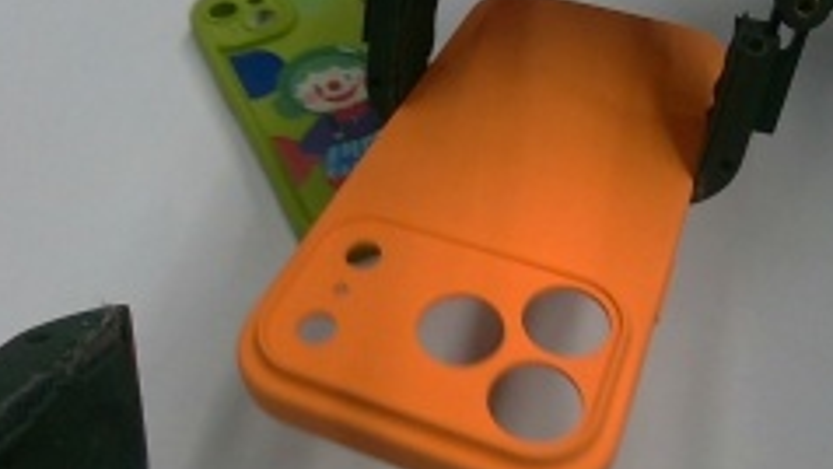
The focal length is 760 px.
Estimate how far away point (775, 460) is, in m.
0.224
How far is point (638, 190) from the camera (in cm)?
17.7
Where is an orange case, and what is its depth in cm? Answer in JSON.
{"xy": [491, 383], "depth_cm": 14.0}
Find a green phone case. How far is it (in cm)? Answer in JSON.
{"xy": [278, 26], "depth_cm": 31.2}
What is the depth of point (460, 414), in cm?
13.5
